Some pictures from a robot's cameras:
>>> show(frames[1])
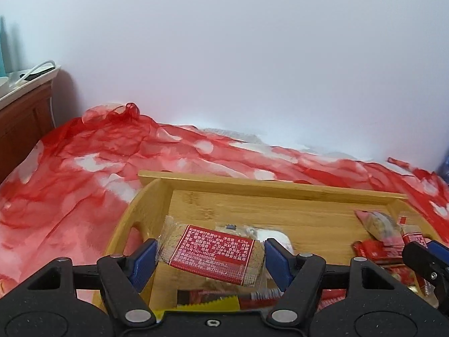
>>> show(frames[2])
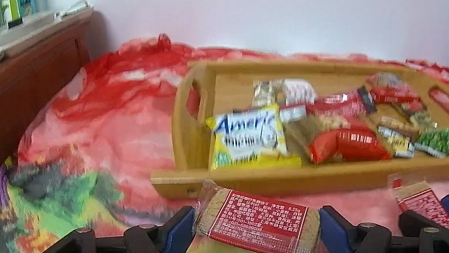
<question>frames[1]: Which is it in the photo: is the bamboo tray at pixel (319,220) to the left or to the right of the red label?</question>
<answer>right</answer>
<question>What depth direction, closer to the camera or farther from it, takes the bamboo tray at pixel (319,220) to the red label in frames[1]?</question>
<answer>closer</answer>
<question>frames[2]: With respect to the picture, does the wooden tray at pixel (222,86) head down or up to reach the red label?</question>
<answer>down</answer>
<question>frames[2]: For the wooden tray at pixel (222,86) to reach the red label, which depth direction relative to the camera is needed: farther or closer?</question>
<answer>closer</answer>
